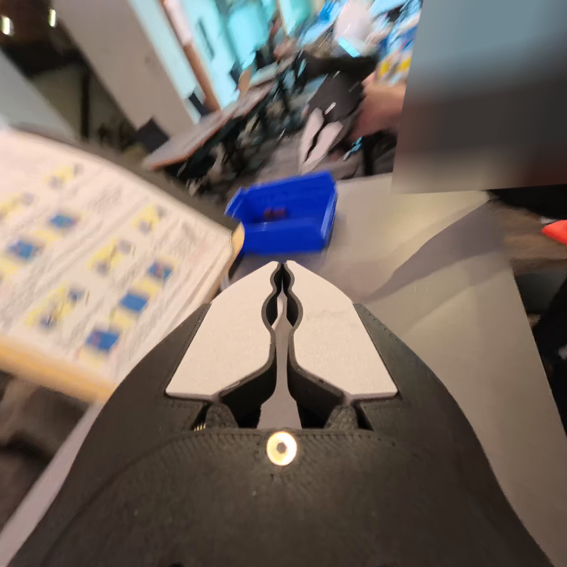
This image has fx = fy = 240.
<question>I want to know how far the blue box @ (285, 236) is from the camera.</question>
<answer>565 millimeters</answer>
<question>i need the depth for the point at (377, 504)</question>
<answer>42 millimeters</answer>
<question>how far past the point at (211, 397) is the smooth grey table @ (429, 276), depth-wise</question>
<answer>379 millimeters</answer>
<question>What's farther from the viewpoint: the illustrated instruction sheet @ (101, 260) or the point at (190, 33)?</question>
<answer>The point at (190, 33)</answer>
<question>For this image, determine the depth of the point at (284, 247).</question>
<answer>600 millimeters</answer>
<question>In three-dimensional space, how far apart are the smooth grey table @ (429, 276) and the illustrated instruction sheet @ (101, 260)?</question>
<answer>534 millimeters</answer>
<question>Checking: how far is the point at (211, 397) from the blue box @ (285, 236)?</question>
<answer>523 millimeters</answer>
